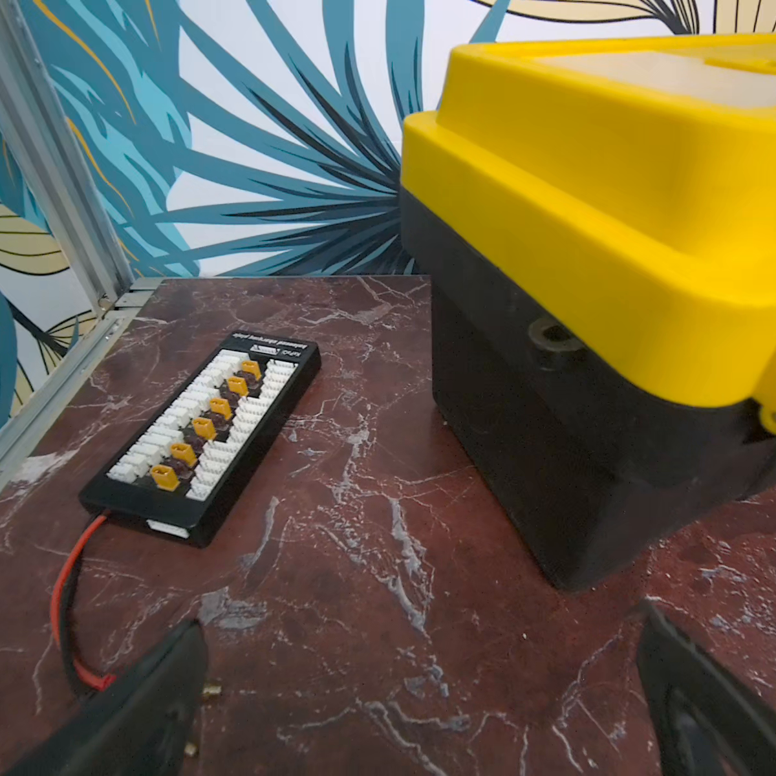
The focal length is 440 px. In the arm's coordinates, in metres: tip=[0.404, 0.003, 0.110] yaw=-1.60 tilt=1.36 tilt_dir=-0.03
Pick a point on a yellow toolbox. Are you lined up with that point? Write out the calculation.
Yellow toolbox: at (725, 233)
Going straight down, the gripper lands at: (411, 762)
Gap right in the image: about 0.062 m
Gap up in the image: about 0.047 m
Image right, in the arm's axes = (cos(yaw), sin(yaw)) = (cos(-1.60), sin(-1.60)) = (-0.029, -1.000)
Image up, in the arm's axes = (-sin(yaw), cos(yaw)) = (1.000, -0.029)
Move = gap right * image right + gap up * image up = 0.062 * (-0.029, -1.000) + 0.047 * (1.000, -0.029) = (0.045, -0.063) m
New position = tip + move = (0.404, 0.003) + (0.045, -0.063) = (0.449, -0.060) m
Distance to move = sqrt(0.045^2 + (-0.063)^2) = 0.077 m
Lined up (within 0.02 m)? 0.077 >= 0.02, so no
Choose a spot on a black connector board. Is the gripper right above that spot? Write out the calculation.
Black connector board: at (169, 486)
Going straight down, the gripper lands at: (411, 762)
Gap right in the image: about -0.125 m
Gap up in the image: about 0.100 m
Image right, in the arm's axes = (cos(yaw), sin(yaw)) = (cos(-1.60), sin(-1.60)) = (-0.029, -1.000)
Image up, in the arm's axes = (-sin(yaw), cos(yaw)) = (1.000, -0.029)
Move = gap right * image right + gap up * image up = -0.125 * (-0.029, -1.000) + 0.100 * (1.000, -0.029) = (0.104, 0.122) m
New position = tip + move = (0.404, 0.003) + (0.104, 0.122) = (0.508, 0.125) m
Distance to move = sqrt(0.104^2 + 0.122^2) = 0.160 m
Lined up (within 0.02 m)? 0.160 >= 0.02, so no
